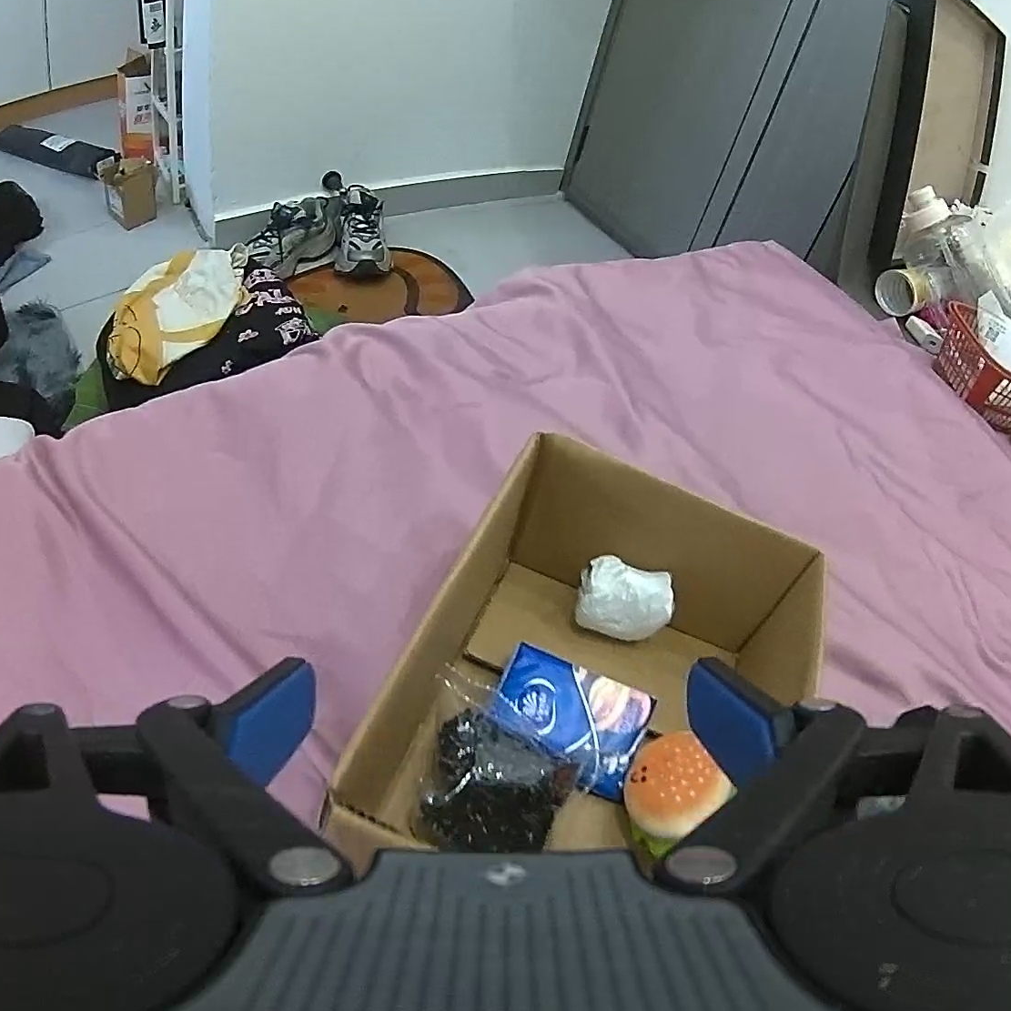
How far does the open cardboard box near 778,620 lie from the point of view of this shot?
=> 30.1cm.
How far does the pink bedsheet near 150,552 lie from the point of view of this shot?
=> 31.2cm.
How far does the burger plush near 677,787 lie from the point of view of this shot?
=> 25.1cm.
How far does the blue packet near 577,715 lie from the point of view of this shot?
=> 28.0cm.
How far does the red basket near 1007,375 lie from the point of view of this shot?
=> 51.8cm.
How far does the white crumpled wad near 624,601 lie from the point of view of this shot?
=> 31.2cm.
